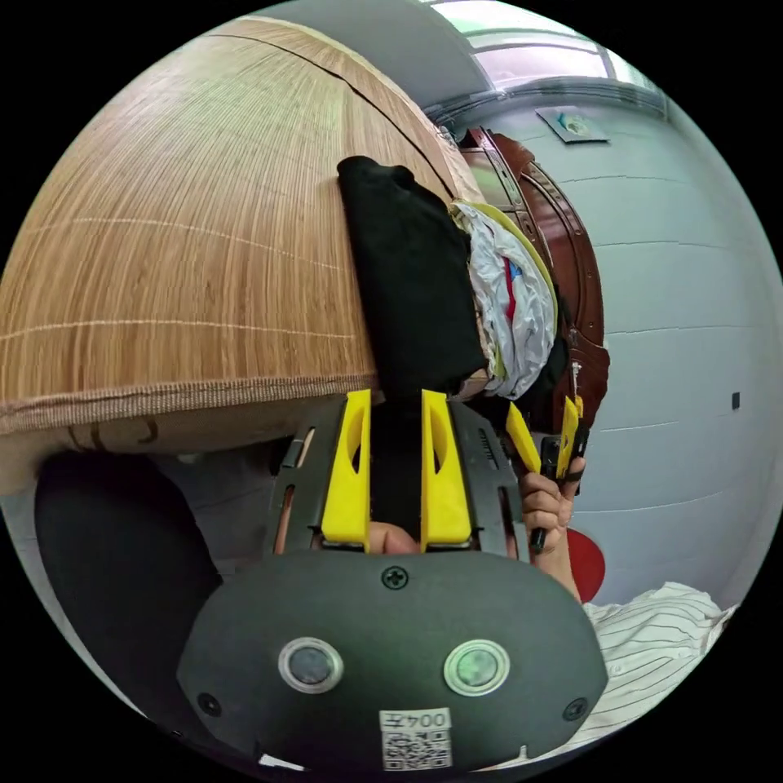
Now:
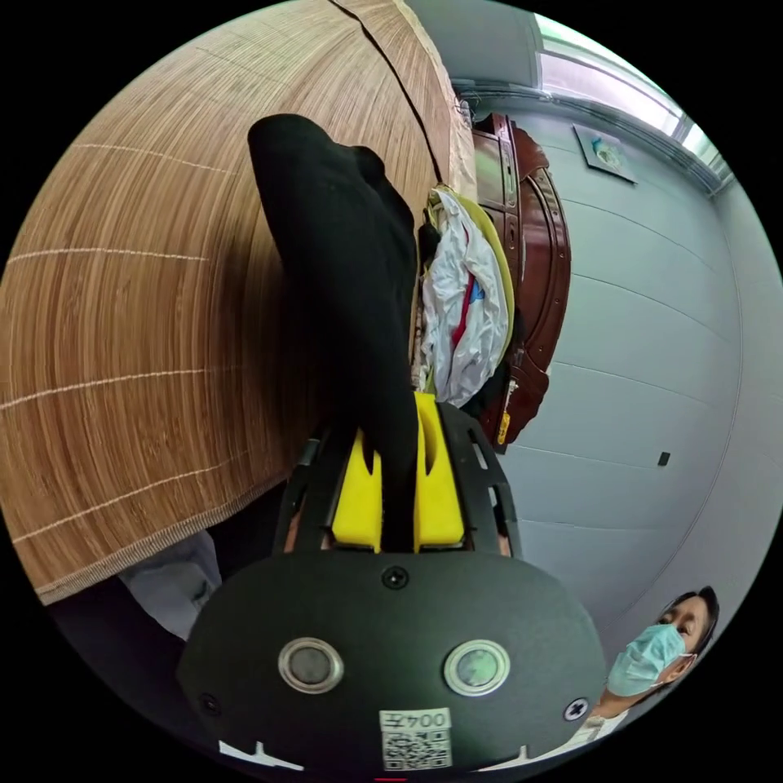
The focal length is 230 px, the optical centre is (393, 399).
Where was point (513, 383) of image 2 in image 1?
[576, 365]
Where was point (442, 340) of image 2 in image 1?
[499, 318]
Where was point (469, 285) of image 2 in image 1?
[506, 266]
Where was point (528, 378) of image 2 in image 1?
[589, 357]
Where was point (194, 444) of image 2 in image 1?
[344, 315]
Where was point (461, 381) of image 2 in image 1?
[526, 355]
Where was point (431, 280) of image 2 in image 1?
[475, 270]
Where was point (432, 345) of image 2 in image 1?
[492, 322]
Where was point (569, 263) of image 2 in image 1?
[588, 239]
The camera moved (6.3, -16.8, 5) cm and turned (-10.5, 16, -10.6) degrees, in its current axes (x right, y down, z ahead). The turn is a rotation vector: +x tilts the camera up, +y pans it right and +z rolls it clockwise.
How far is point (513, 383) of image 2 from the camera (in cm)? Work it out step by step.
Same point in image 1: (576, 365)
Lens distortion: too large to triangulate
Depth ≈ 135.0 cm
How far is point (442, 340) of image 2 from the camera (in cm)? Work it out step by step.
Same point in image 1: (499, 318)
Lens distortion: too large to triangulate
Depth ≈ 64.3 cm
